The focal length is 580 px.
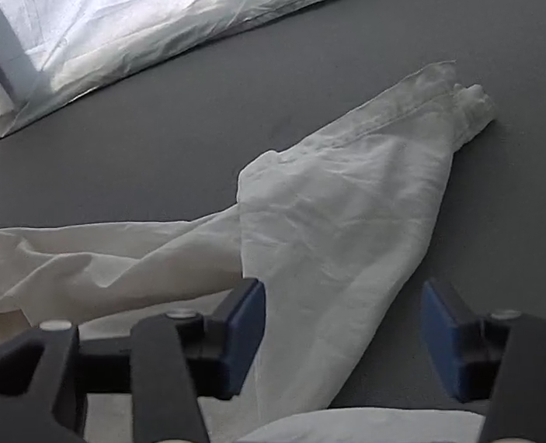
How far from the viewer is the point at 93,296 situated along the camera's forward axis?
37.3 centimetres

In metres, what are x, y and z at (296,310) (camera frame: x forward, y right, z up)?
(0.346, 0.013, -0.054)

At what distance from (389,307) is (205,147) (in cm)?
24.3

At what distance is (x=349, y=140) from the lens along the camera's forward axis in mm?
406

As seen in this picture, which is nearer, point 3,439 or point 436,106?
point 3,439

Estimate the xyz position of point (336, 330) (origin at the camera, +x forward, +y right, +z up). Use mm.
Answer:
(336, 36, -64)

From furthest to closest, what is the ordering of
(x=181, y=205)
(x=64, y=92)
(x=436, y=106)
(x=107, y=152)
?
(x=64, y=92) → (x=107, y=152) → (x=181, y=205) → (x=436, y=106)

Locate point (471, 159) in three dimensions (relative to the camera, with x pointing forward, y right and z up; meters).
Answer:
(0.404, 0.144, 0.044)

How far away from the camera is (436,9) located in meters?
0.530

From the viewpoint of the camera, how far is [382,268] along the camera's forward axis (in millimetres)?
353

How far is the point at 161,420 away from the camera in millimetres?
69

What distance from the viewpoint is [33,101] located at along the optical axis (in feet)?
2.199

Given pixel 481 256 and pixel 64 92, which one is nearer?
pixel 481 256

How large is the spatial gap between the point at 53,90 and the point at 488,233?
53.8cm

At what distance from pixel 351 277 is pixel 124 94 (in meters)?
0.395

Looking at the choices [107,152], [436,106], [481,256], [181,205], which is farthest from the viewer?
[107,152]

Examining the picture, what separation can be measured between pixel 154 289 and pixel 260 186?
98mm

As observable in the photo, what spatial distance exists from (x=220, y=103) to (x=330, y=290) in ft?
0.884

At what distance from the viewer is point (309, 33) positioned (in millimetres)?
578

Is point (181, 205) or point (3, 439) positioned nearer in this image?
point (3, 439)

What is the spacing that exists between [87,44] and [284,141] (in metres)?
0.311

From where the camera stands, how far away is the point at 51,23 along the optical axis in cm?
60.3

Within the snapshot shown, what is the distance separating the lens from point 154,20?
63.3 centimetres
